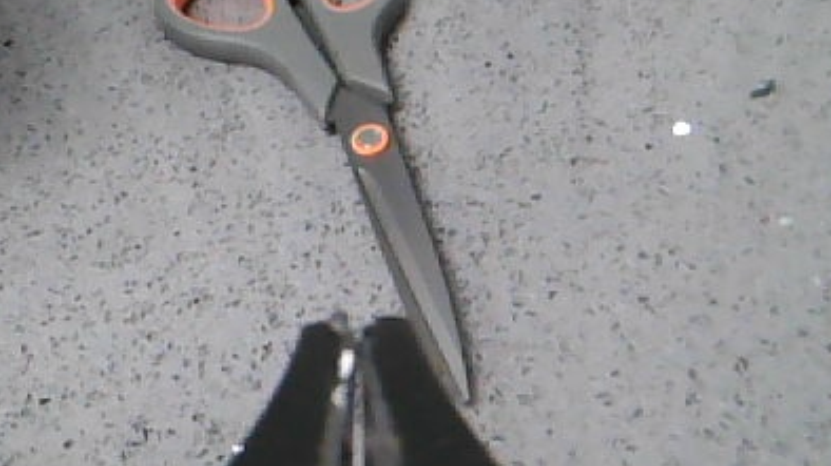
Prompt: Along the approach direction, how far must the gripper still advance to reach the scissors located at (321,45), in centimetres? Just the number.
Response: 21.5

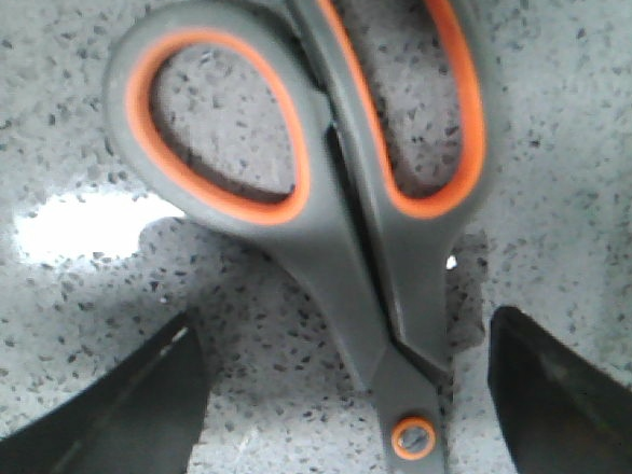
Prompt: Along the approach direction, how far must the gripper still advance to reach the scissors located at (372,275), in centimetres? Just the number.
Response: 0.9

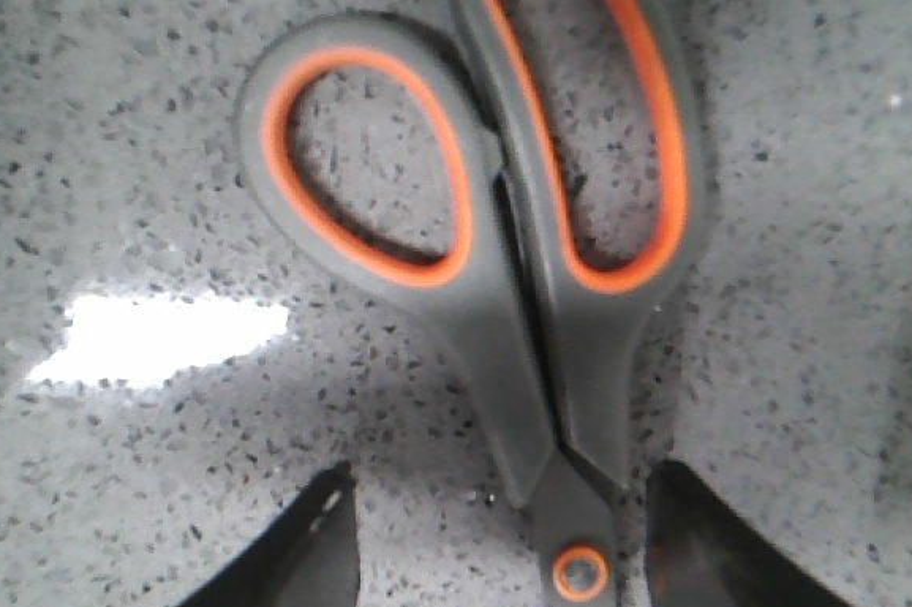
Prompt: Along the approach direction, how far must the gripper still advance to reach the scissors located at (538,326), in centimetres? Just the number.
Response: 3.4

